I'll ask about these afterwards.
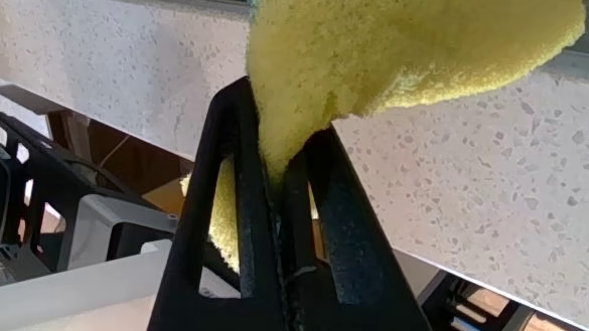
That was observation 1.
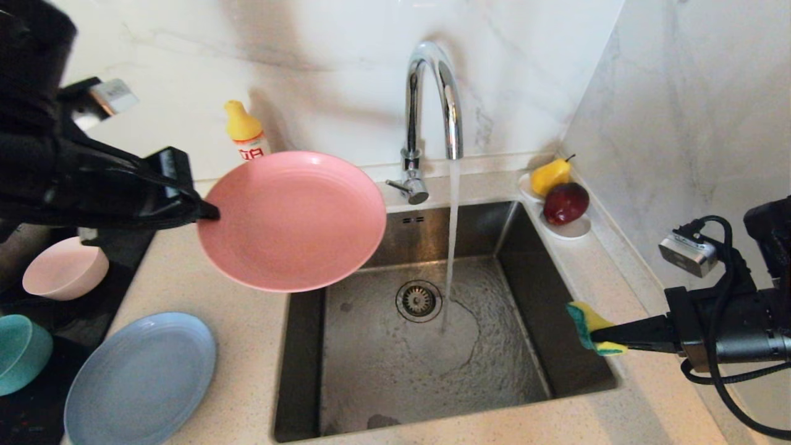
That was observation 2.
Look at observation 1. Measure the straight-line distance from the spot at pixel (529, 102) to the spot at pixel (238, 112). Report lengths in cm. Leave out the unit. 15.3
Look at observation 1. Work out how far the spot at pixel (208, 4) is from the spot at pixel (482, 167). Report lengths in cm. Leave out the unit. 17.4
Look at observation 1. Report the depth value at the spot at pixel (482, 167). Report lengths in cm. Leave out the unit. 26.7
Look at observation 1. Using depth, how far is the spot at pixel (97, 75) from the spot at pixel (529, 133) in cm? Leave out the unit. 30.9
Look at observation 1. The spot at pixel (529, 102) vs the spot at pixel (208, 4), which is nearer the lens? spot at pixel (529, 102)
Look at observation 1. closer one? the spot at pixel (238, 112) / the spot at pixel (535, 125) spot at pixel (238, 112)
